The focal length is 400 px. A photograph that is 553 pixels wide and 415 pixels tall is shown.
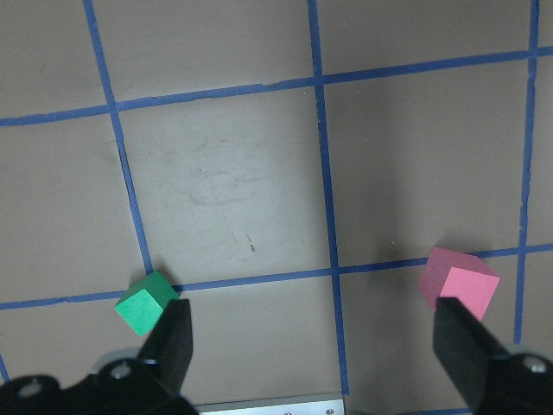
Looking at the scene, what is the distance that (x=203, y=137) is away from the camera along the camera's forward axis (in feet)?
1.553

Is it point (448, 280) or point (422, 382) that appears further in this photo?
point (422, 382)

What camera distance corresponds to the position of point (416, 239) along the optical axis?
51.0 cm

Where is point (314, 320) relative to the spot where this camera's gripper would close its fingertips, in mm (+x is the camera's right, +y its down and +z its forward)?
(30, 115, 385)

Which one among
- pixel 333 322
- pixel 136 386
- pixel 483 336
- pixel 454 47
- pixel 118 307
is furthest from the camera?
pixel 333 322

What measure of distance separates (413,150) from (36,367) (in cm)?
58.7

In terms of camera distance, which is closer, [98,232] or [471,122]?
[471,122]

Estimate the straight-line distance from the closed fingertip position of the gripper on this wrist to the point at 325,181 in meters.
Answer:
0.339

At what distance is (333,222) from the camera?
1.653 ft

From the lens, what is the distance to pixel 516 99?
46.1 centimetres

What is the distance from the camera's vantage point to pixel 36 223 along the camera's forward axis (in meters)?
0.504

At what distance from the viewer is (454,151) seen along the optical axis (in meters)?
0.478

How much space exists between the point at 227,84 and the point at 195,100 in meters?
0.041

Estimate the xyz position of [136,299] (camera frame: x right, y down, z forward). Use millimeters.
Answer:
(-172, 109, 474)

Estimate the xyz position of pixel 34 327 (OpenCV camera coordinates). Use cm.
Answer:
(-33.8, 16.4, 54.7)

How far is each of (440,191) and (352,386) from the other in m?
0.301

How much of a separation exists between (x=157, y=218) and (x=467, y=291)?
37.9 cm

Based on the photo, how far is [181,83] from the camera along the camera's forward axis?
45.6cm

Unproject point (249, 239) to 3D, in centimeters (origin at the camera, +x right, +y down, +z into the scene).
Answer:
(-4.3, 4.2, 51.0)

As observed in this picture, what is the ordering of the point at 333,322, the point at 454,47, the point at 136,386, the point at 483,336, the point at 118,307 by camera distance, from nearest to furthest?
the point at 136,386
the point at 483,336
the point at 454,47
the point at 118,307
the point at 333,322

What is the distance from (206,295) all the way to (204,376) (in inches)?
5.08

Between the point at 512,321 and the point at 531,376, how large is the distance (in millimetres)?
530

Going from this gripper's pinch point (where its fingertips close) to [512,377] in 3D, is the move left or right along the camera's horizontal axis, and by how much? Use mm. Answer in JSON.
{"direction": "right", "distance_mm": 43}

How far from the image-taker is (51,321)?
54.4cm

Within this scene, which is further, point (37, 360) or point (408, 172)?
point (37, 360)

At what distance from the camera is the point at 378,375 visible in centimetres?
57.0

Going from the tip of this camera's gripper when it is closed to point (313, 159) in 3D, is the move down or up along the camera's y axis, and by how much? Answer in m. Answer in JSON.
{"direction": "up", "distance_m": 0.094}
